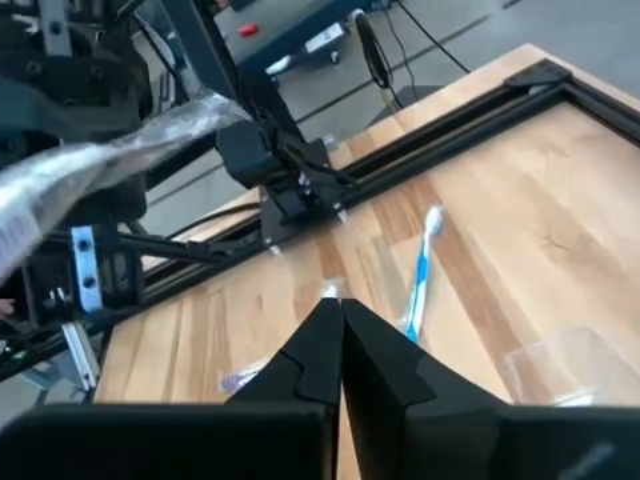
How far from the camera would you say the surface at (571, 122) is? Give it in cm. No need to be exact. 52 centimetres
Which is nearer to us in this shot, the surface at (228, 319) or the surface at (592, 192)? the surface at (592, 192)
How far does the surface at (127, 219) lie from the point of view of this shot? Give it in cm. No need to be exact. 21 centimetres
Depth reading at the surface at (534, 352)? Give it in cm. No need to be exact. 36 centimetres
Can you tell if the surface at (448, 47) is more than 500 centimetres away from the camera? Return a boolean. false
